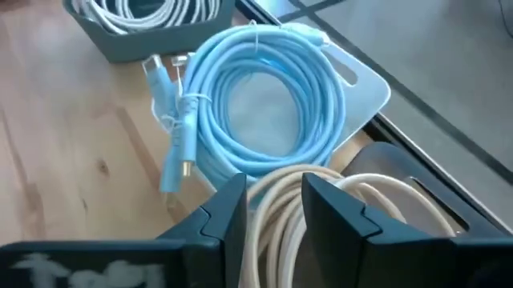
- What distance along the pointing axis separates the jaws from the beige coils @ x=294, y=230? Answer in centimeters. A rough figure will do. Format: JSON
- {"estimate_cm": 4}
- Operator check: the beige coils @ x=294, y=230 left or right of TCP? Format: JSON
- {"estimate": "right"}
